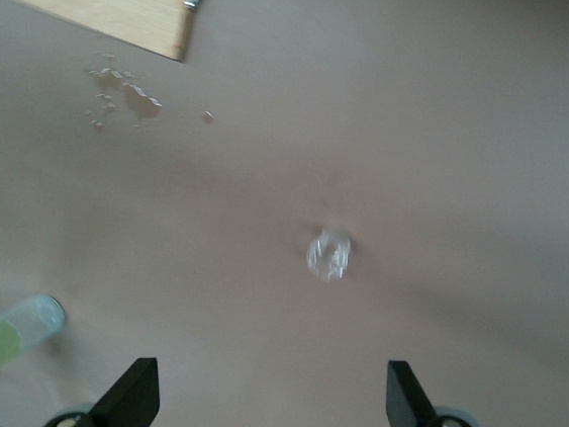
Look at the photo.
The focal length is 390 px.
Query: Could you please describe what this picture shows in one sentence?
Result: Two black gripper fingers reach over a plain surface with a small clear, shiny object, some drops of liquid, part of a light wooden item and a translucent cylindrical object with a green part.
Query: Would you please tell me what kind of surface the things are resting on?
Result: They are on a smooth, plain greyish-brown surface.
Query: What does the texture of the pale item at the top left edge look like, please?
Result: Light wood grain
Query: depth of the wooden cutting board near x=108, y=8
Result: 50.5 cm.
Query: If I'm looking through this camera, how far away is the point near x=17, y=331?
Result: 60.2 cm.
